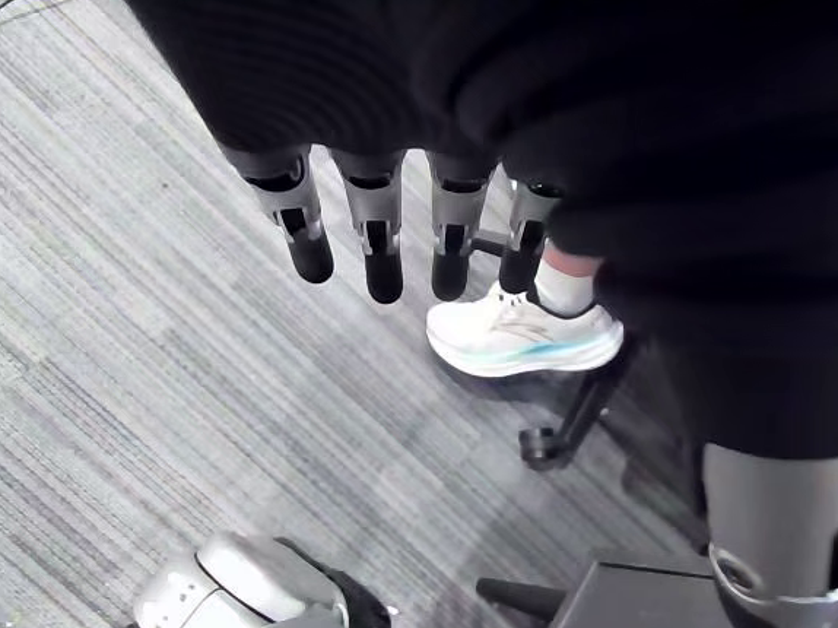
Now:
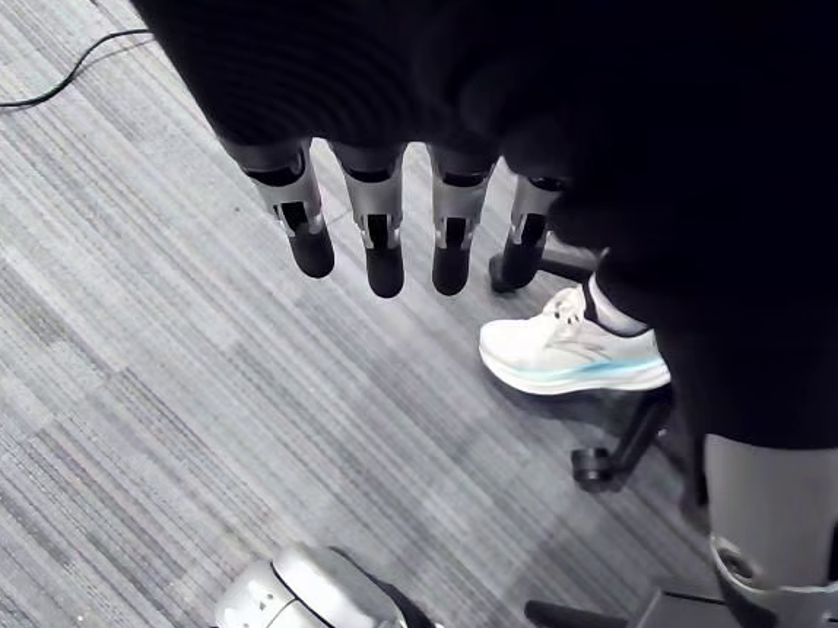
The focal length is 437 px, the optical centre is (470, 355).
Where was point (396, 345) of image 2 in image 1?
[342, 329]
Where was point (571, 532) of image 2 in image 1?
[520, 510]
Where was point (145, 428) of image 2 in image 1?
[70, 422]
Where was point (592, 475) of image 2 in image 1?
[538, 454]
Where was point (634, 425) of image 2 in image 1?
[577, 404]
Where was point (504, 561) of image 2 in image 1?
[455, 541]
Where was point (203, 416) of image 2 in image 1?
[134, 408]
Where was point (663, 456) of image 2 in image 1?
[606, 433]
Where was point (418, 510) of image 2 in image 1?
[368, 496]
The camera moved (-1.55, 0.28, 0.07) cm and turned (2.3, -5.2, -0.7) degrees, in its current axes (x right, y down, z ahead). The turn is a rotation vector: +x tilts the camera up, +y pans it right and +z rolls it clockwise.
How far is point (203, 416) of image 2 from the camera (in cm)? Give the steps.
Same point in image 1: (134, 408)
Lens distortion: small
With the camera's turn undone = (134, 408) rotated by (-2.3, 5.2, 0.7) degrees = (191, 418)
Disparity in x = 191 - 203 = -12 px
Pixels from centre = 191 - 470 = -279 px
Depth = (focal length * move right - pixels from centre * move ahead) / disparity = (437 * (-1.55) - (-279) * 0.07) / (-12) = (-677.35 - (-19.53)) / (-12) = -657.82 / (-12) = 54.8 cm
